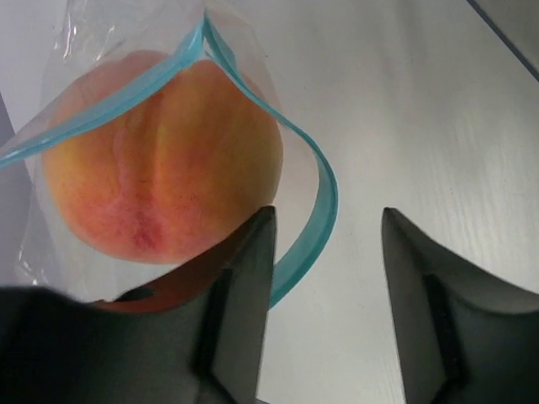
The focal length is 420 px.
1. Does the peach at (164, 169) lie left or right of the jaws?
left
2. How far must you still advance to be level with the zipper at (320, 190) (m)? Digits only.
0.084
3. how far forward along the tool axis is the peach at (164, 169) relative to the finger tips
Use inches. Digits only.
0.2
